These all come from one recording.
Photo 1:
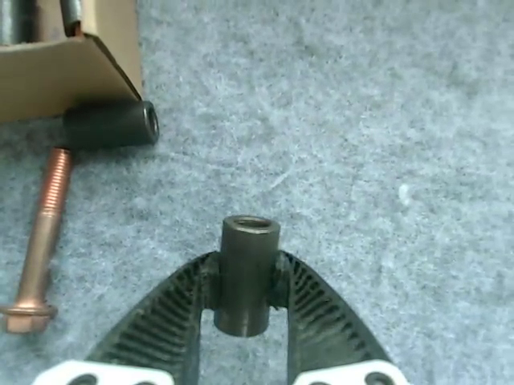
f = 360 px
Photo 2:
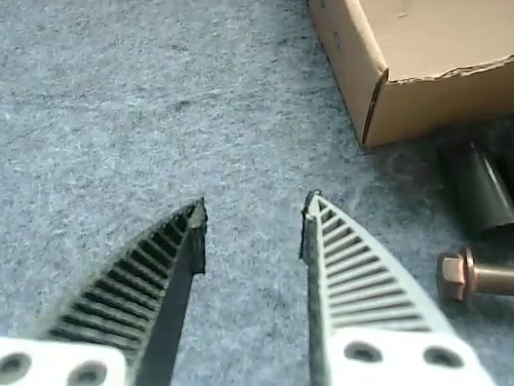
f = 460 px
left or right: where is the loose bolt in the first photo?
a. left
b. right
a
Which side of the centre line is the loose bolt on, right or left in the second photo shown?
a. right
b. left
a
